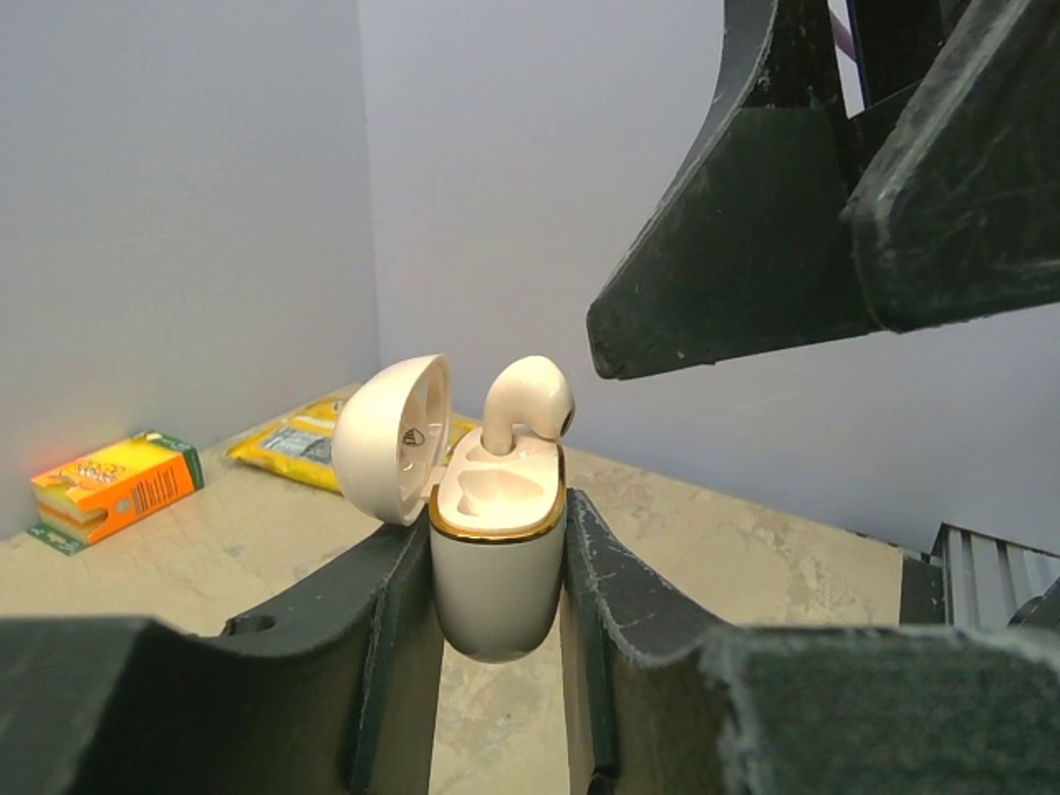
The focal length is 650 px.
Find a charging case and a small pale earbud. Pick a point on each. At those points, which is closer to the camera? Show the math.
Charging case: at (494, 505), depth ≈ 10.8 cm
Small pale earbud: at (532, 393), depth ≈ 13.1 cm
Compare the depths: 10.8 < 13.1
Closer to the camera: charging case
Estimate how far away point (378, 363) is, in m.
0.946
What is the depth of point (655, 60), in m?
0.622
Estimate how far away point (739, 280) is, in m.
0.122
